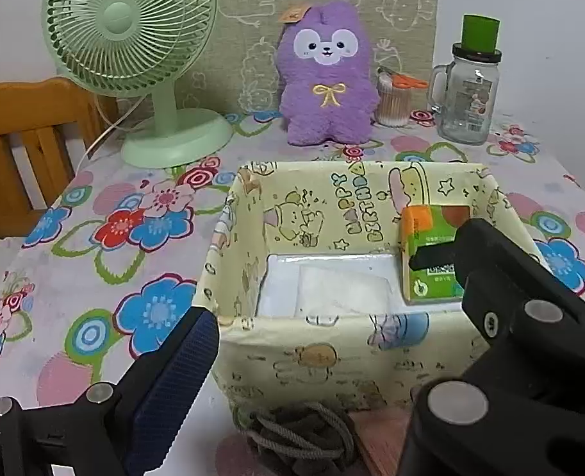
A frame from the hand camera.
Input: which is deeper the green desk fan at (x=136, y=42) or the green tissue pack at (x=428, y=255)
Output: That would be the green desk fan.
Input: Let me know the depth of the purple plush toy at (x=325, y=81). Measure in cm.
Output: Close to 49.5cm.
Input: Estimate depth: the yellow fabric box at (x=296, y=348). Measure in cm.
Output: Depth: 18.2cm.
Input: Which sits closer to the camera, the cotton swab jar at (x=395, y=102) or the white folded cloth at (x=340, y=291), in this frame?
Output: It looks like the white folded cloth is nearer.
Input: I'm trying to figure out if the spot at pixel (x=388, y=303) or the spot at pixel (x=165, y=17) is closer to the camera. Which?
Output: The spot at pixel (x=388, y=303) is nearer the lens.
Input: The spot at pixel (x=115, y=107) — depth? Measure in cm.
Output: 63.1cm or so.
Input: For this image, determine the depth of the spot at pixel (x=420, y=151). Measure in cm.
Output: Somewhere near 50.9cm.
